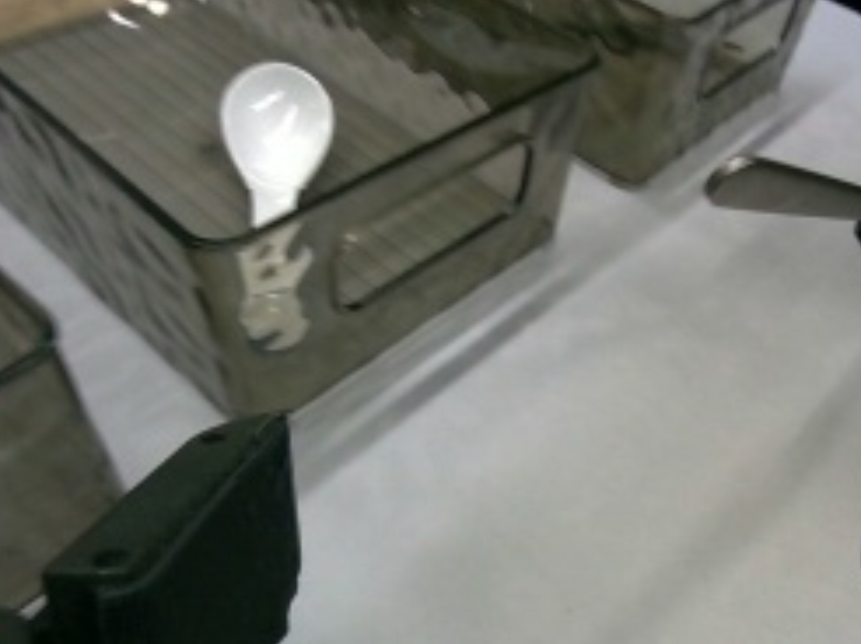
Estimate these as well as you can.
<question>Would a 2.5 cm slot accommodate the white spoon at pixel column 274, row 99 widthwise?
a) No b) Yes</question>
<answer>a)</answer>
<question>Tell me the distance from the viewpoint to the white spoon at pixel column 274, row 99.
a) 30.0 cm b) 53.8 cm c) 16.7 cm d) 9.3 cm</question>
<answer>a)</answer>
